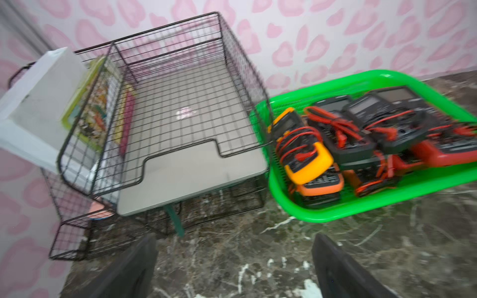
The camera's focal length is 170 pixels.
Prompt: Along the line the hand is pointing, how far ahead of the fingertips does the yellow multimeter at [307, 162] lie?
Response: 153 mm.

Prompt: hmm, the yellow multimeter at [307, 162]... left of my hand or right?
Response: Right.

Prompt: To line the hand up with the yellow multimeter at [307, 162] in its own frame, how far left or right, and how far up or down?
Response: 112 mm right, then 43 mm down.

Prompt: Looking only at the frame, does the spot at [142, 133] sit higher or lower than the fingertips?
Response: Higher.

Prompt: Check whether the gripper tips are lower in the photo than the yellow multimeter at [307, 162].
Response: Yes.

